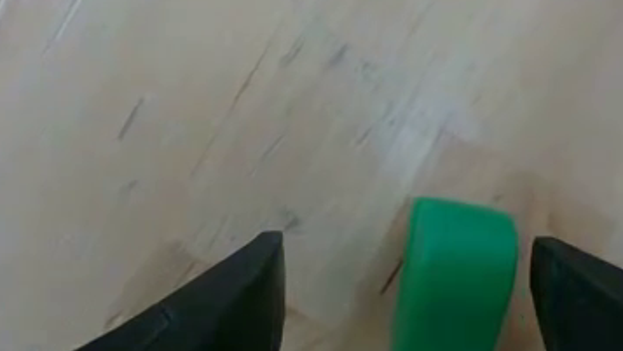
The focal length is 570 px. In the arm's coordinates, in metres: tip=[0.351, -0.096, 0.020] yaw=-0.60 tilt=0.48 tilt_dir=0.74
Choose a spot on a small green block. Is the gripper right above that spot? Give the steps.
Small green block: at (454, 299)
Going straight down, the gripper lands at: (398, 255)
Error right in the image ~ 0.009 m
Error up in the image ~ -0.007 m
Image right, in the arm's axes = (cos(yaw), sin(yaw)) = (cos(-0.60), sin(-0.60)) = (0.825, -0.565)
Image up, in the arm's axes = (-sin(yaw), cos(yaw)) = (0.565, 0.825)
Move = error right * image right + error up * image up = 0.009 * (0.825, -0.565) + (-0.007) * (0.565, 0.825) = (0.003, -0.011) m
Goal = tip + move = (0.351, -0.096) + (0.003, -0.011) = (0.354, -0.107) m
Distance to move = sqrt(0.003**2 + (-0.011)**2) = 0.011 m
Lined up (within 0.02 m)? 0.011 < 0.02, so yes
